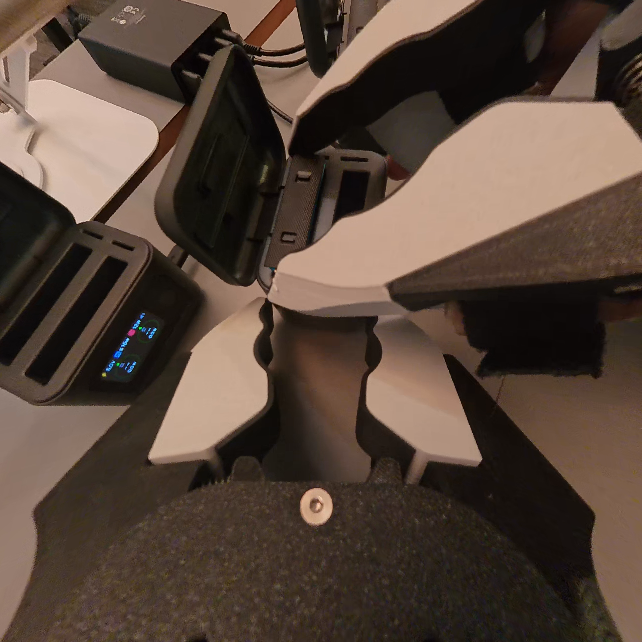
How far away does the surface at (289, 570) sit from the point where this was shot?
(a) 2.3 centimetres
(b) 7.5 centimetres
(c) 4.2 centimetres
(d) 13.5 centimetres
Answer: c
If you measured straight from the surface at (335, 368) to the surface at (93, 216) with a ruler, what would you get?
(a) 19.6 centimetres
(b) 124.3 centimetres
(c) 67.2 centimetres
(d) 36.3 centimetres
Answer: a
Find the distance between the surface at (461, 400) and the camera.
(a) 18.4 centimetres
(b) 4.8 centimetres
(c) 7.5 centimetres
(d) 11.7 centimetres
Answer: c
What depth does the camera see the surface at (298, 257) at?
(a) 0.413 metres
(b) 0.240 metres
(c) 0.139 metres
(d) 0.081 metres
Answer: d
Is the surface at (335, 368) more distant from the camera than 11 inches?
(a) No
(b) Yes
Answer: a
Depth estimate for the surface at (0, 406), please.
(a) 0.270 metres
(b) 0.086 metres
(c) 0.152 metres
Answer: c
